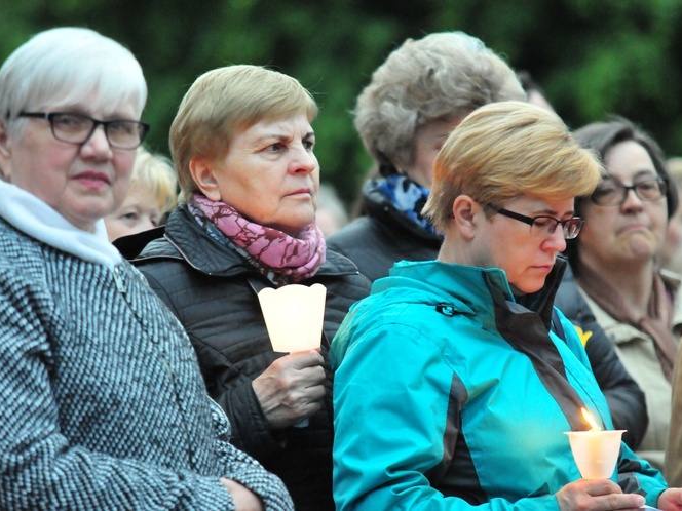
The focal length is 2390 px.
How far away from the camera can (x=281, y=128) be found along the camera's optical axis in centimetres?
649

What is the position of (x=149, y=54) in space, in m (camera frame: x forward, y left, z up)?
(19.71, 1.58, 1.65)

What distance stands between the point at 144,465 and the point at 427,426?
0.98m

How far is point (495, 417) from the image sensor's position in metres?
5.38

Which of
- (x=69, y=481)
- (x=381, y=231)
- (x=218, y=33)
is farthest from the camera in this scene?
(x=218, y=33)

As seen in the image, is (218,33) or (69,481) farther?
(218,33)

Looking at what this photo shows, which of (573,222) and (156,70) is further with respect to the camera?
(156,70)

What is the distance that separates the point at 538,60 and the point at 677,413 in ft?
42.9

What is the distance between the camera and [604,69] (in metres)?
18.9

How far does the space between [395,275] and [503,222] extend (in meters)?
0.32

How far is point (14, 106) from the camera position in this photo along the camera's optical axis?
4.54m

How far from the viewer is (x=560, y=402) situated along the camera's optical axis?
563cm

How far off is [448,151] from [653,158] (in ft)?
12.5

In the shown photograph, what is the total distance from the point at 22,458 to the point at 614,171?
5.65m

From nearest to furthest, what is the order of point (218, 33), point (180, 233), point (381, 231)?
point (180, 233)
point (381, 231)
point (218, 33)

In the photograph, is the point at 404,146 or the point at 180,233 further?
the point at 404,146

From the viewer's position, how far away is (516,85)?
8.22 meters

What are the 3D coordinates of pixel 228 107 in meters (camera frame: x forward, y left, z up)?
(6.43, 0.30, 0.40)

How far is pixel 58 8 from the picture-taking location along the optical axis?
1959 cm

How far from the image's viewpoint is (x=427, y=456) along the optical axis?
5.26 m

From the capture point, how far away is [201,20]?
19.4m

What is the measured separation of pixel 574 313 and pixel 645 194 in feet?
4.67

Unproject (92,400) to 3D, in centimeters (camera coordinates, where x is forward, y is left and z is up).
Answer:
(444, 46, -27)
